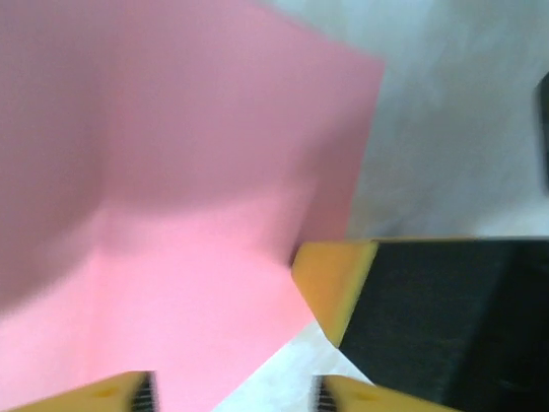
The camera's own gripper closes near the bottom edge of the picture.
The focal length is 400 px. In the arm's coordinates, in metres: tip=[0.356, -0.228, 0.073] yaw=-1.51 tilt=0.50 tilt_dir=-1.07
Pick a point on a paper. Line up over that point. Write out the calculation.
Paper: pixel (197, 202)
Going straight down, the gripper lands at: (165, 307)
Gap right in the image ~ 0.012 m
Gap up in the image ~ 0.037 m
Image right, in the arm's axes = (cos(yaw), sin(yaw)) = (cos(-1.51), sin(-1.51)) = (0.061, -0.998)
Image up, in the arm's axes = (-sin(yaw), cos(yaw)) = (0.998, 0.061)
Move = gap right * image right + gap up * image up = 0.012 * (0.061, -0.998) + 0.037 * (0.998, 0.061) = (0.038, -0.010) m
Goal = tip + move = (0.356, -0.228) + (0.038, -0.010) = (0.394, -0.238) m
Distance to move = sqrt(0.038**2 + (-0.010)**2) = 0.039 m
Lined up before the move (within 0.02 m)? 0.039 >= 0.02, so no
